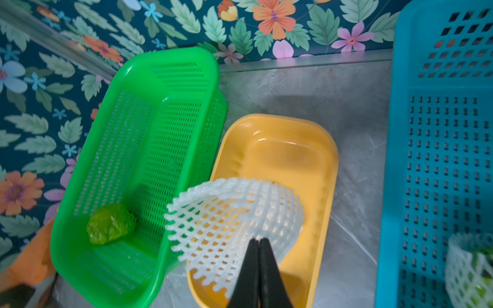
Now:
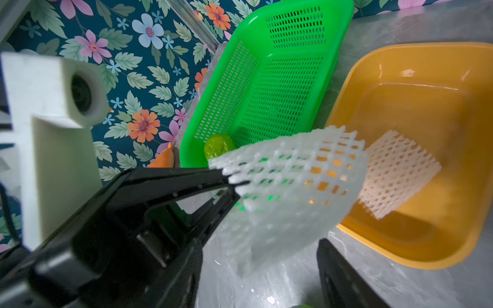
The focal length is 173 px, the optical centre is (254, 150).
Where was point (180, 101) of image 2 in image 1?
[73, 147]
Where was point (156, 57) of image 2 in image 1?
[18, 104]
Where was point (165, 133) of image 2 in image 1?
[55, 191]
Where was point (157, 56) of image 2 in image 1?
[20, 102]
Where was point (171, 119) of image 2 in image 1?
[62, 173]
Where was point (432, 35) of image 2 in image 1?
[297, 90]
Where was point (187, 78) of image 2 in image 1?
[78, 119]
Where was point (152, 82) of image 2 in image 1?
[18, 136]
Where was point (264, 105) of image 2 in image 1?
[164, 157]
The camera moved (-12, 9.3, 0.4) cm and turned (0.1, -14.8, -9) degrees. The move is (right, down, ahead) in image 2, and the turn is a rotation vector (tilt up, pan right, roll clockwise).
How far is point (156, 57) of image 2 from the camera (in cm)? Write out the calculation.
Same point in image 1: (18, 104)
Lens distortion: small, but non-square pixels can throw off triangulation
Estimated depth ≈ 56.5 cm
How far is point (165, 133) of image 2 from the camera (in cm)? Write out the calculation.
Same point in image 1: (55, 191)
Lens distortion: small
With the camera's turn undone = (55, 191) rotated by (-0.1, 14.8, 9) degrees = (133, 161)
Disparity in x = 133 − 165 = -32 px
Pixels from centre = 133 − 254 = -121 px
Depth = (focal length × move right − pixels from centre × move ahead) ÷ disparity = (173 × (-12) − (-121) × 0.4) ÷ (-32) = (-2076 − (-48.4)) ÷ (-32) = -2027.6 ÷ (-32) = 63.4 cm
